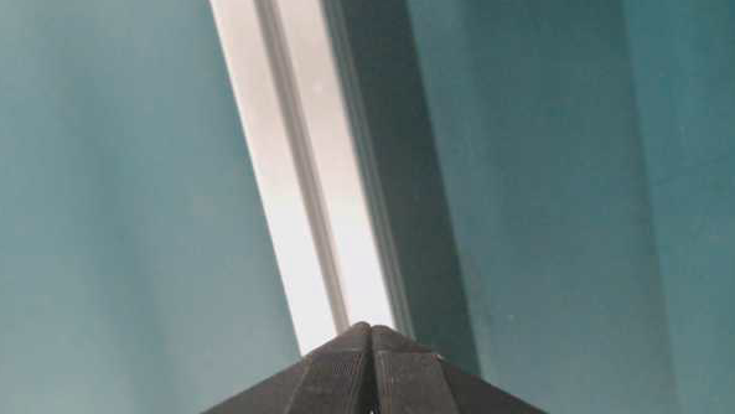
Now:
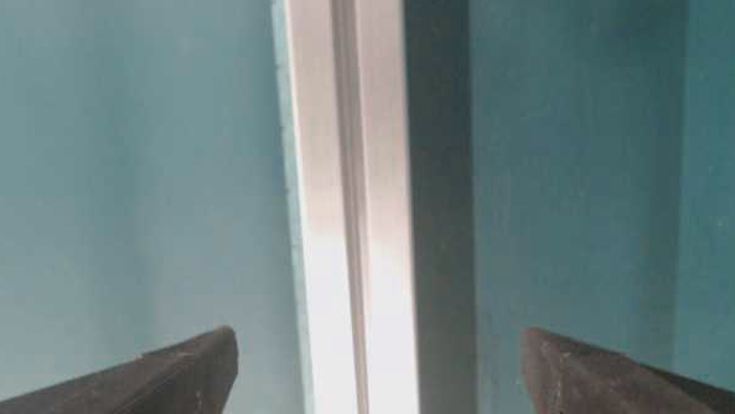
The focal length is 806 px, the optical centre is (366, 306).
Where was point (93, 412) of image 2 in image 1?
on the gripper
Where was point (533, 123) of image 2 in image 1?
[478, 50]
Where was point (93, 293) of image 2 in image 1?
[98, 285]
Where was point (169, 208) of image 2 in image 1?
[152, 193]
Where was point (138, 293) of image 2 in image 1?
[138, 278]
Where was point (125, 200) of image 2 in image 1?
[112, 192]
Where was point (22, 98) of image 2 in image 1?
[4, 113]
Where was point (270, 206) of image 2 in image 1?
[245, 175]
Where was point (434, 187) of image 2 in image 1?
[395, 130]
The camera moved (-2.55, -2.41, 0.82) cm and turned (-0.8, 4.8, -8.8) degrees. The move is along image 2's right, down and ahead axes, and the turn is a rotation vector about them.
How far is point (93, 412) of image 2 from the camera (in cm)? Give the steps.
In image 1: it moves with the camera, so can't triangulate
Depth by eye ~ 9.7 cm
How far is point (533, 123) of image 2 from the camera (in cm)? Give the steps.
In image 1: (478, 50)
Lens distortion: small
Corrected for the turn = (478, 50) rotated by (0.8, -4.8, 8.8) degrees = (449, 55)
Disparity in x = 449 - 533 = -84 px
Pixels from centre = 449 - 366 = 83 px
Depth = (focal length * move right - pixels from centre * move ahead) / disparity = (806 * (-2.55) - 83 * 0.82) / (-84) = (-2055.3 - 68.06) / (-84) = -2123.36 / (-84) = 25.3 cm
